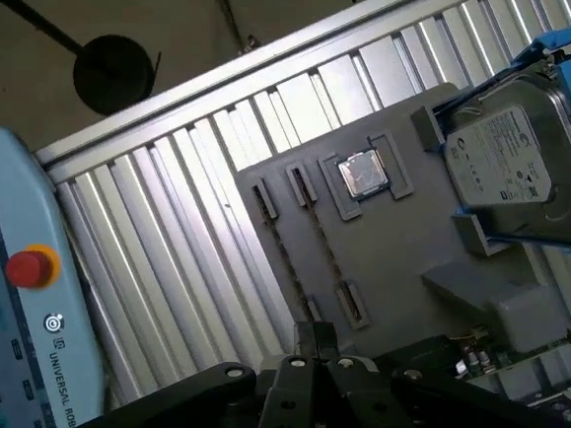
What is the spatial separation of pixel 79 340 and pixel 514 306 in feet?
1.044

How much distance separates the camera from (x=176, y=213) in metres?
0.350

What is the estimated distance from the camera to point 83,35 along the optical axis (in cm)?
119.0

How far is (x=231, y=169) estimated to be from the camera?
34.8 cm

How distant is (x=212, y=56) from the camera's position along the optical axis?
1176mm

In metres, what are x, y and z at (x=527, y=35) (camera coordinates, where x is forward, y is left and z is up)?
(0.337, -0.209, 0.154)

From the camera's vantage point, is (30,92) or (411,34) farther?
(30,92)

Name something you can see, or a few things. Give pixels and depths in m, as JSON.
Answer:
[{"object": "ram", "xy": [287, 252], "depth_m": 0.339}, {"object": "grey holder", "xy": [398, 252], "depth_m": 0.337}]

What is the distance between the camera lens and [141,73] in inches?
46.05

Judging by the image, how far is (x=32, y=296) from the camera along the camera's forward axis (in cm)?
31.8

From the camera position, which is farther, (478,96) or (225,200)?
(225,200)

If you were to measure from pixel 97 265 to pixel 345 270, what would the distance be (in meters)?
0.223

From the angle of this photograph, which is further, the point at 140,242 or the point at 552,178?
the point at 140,242

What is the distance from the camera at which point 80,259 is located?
1.148 feet

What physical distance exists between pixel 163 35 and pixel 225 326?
1103mm

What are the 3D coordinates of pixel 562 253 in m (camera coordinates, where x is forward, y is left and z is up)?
(0.341, -0.243, -0.035)

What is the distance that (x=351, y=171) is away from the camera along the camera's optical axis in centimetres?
32.4

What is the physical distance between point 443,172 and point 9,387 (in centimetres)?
41.4
